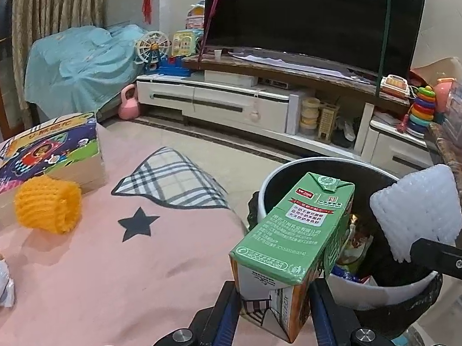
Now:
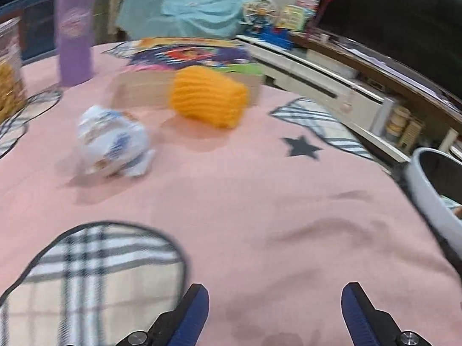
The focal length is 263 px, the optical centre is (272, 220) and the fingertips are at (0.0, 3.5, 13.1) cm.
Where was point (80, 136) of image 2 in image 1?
out of view
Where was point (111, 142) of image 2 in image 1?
out of view
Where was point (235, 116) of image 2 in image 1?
[68, 219]
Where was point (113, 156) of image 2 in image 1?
out of view
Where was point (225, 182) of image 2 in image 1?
[66, 295]
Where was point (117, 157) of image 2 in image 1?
out of view
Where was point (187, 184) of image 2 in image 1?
[42, 303]
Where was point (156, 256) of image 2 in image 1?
out of view
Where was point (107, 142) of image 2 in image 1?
out of view
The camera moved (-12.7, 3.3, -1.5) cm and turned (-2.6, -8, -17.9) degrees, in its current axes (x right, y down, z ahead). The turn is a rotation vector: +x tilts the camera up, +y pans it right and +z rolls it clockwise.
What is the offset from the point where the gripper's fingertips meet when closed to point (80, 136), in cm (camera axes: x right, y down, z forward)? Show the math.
Same point in image 1: out of view, so can't triangulate
Depth ≈ 15.8 cm
Right of the camera ≈ -15.1 cm
Down from the camera ≈ -6.7 cm
Offset = (right, down, depth) - fingertips = (-15.1, -6.7, 15.8) - (0.0, 3.5, 13.1) = (-15.1, -10.2, 2.7) cm
Between the fingers? no
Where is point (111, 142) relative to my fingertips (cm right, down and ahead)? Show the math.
Same point in image 1: out of view, so can't triangulate
Depth ≈ 16.1 cm
Right of the camera ≈ -11.9 cm
Down from the camera ≈ -5.8 cm
Offset = (right, down, depth) - fingertips = (-11.9, -5.8, 16.1) - (0.0, 3.5, 13.1) = (-11.9, -9.3, 3.0) cm
Between the fingers? no
